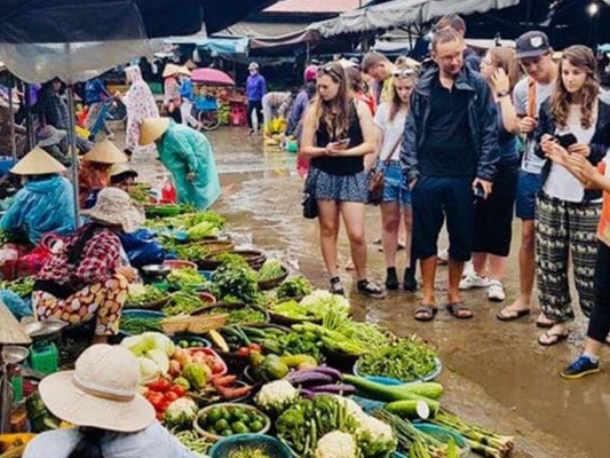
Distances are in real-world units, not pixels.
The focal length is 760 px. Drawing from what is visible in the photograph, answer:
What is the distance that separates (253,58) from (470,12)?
1747 centimetres

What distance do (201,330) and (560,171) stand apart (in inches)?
105

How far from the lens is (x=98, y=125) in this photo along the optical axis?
1476cm

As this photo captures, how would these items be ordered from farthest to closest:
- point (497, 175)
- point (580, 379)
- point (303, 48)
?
point (303, 48)
point (497, 175)
point (580, 379)

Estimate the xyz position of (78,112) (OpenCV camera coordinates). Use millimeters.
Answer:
(-5785, -2966, 19383)

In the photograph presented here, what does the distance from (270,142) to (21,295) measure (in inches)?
515

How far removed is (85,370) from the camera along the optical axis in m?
2.32

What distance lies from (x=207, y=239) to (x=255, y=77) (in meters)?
15.3

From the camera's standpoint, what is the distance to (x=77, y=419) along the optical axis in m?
2.18

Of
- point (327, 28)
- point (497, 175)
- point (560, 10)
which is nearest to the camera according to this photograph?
point (497, 175)

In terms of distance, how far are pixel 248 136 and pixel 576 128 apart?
16.5 meters

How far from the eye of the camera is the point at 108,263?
4677 millimetres

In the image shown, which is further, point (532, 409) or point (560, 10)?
point (560, 10)

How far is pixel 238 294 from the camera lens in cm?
572

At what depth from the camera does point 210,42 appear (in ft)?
82.7

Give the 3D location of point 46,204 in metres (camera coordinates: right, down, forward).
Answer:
(-2.28, -0.22, 6.70)

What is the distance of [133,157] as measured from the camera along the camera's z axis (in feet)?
53.8

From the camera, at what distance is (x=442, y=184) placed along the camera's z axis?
578 centimetres

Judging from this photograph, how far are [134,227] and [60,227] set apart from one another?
720 millimetres

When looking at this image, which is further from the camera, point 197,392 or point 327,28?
point 327,28

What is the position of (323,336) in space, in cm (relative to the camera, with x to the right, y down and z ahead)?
(12, 70, 500)

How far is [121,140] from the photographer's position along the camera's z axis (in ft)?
65.6

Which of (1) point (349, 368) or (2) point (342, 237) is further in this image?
(2) point (342, 237)
